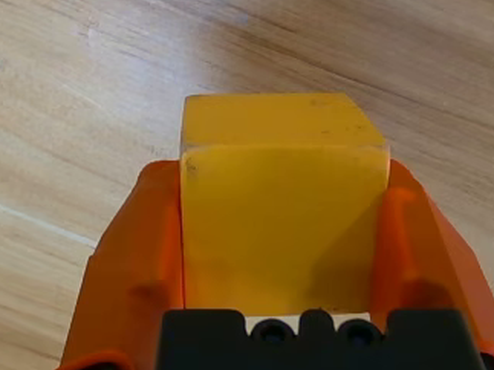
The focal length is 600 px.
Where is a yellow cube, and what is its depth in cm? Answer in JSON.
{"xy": [283, 172], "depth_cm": 12.1}
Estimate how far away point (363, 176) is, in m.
0.123
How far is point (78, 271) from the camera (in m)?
0.234
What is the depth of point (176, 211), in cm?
12.7
